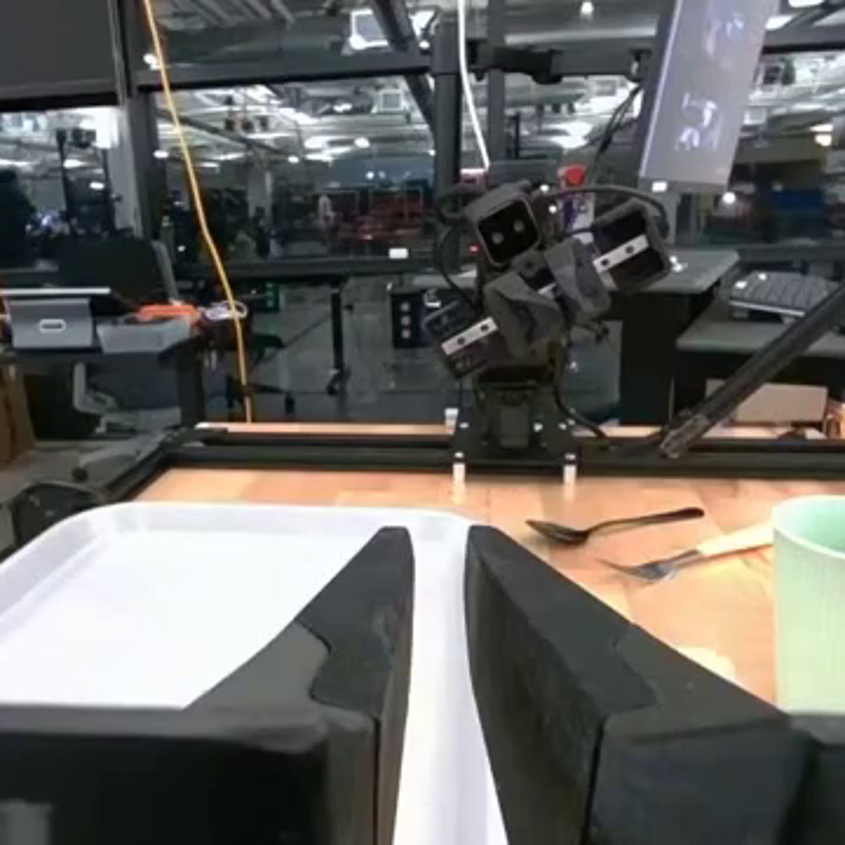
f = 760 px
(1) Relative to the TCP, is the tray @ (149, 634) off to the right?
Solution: no
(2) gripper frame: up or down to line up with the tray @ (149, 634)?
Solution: down
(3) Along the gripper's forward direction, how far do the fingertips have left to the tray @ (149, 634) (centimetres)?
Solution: 31.2 centimetres
